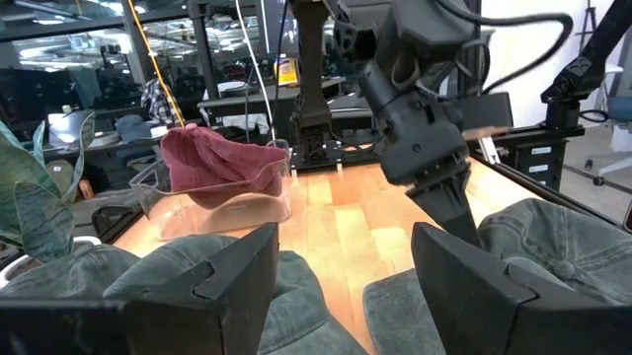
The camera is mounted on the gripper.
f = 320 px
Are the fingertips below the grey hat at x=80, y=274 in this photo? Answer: No.
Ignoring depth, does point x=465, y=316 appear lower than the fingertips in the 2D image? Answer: Yes.
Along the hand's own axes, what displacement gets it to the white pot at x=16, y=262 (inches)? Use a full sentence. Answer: From the current fingertip position, the white pot is reached by moving 13.9 inches to the left, 6.0 inches down and 8.1 inches forward.
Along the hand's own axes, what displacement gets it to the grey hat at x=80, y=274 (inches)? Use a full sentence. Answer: From the current fingertip position, the grey hat at x=80, y=274 is reached by moving 9.9 inches to the left, 5.6 inches down and 6.7 inches forward.
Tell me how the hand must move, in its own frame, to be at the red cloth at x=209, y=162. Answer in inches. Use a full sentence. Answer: Move the gripper 7.4 inches to the left, 3.6 inches down and 15.5 inches forward.
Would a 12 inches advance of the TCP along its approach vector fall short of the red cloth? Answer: yes
